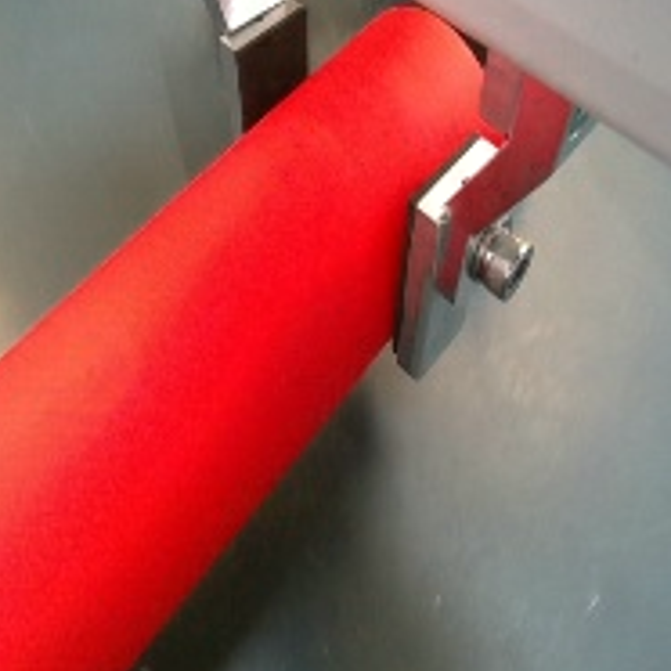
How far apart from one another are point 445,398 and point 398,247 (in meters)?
0.061

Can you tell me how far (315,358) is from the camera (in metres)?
0.123

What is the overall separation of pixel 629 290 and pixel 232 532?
0.535 feet

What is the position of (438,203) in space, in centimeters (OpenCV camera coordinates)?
(2.1, -2.0, 11.7)

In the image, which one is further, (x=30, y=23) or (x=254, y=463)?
(x=30, y=23)

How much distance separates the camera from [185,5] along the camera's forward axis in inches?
10.65

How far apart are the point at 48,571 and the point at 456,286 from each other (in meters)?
0.093

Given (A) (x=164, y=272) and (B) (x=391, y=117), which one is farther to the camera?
(B) (x=391, y=117)

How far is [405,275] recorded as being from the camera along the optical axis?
136 mm

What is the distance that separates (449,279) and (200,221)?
55mm

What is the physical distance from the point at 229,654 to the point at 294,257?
8.0 centimetres

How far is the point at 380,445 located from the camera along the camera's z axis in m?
0.173

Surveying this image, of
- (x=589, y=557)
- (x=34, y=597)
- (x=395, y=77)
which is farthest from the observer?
(x=589, y=557)

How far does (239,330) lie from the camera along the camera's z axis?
112mm

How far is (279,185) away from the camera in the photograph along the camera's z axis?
0.399 feet

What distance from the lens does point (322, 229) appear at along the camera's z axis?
0.122 m

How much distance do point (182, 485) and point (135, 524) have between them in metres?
0.010

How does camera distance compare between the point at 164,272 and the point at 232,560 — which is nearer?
the point at 164,272

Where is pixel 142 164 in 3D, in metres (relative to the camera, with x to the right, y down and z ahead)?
(-0.076, -0.051, 0.221)

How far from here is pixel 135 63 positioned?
248mm

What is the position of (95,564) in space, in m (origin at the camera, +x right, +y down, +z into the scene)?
(-0.043, 0.031, 0.098)

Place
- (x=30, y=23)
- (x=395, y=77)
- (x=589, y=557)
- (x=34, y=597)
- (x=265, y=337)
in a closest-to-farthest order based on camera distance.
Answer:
(x=34, y=597), (x=265, y=337), (x=395, y=77), (x=589, y=557), (x=30, y=23)

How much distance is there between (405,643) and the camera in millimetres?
147
